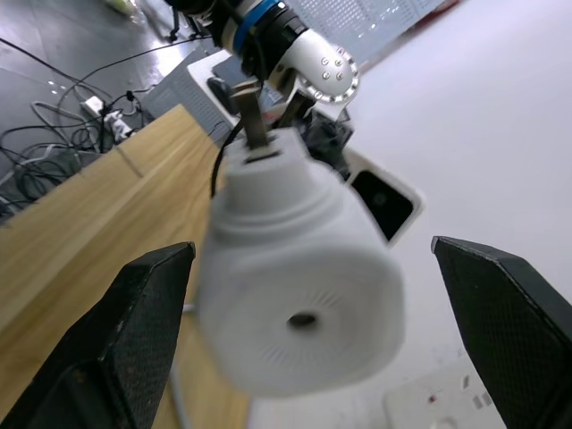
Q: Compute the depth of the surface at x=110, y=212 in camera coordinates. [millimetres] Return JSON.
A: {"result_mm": 350}
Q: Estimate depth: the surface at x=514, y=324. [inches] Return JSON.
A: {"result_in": 2.7}
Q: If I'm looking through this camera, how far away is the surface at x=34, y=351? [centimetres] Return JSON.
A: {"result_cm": 23.4}
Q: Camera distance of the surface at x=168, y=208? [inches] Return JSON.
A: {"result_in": 16.9}
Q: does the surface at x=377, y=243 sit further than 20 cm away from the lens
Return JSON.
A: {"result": false}
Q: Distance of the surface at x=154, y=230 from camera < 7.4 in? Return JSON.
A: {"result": false}
